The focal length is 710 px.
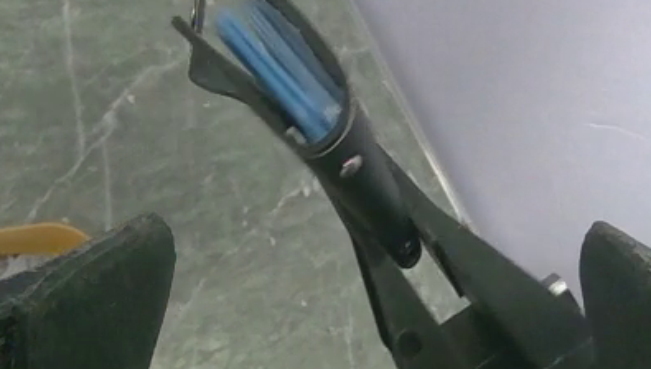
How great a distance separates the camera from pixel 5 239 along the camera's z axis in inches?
21.51

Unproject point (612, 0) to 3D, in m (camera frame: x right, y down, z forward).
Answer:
(0.307, -0.196, 0.722)

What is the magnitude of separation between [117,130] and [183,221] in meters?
0.102

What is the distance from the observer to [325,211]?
754 millimetres

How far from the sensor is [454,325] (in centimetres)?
22.6

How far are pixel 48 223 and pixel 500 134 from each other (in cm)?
51.9

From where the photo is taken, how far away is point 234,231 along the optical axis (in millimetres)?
684

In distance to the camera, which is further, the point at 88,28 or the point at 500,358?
the point at 88,28

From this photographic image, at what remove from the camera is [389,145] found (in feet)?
2.804

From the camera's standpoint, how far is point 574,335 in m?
0.204

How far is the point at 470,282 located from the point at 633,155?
587 millimetres

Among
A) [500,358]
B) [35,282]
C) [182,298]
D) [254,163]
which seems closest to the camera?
[35,282]

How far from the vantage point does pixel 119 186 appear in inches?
25.34

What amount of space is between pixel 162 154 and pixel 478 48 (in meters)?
0.409

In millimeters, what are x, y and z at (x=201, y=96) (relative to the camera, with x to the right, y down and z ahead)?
(-123, -90, 737)

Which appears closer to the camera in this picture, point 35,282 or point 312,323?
point 35,282

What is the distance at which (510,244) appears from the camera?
0.886 metres
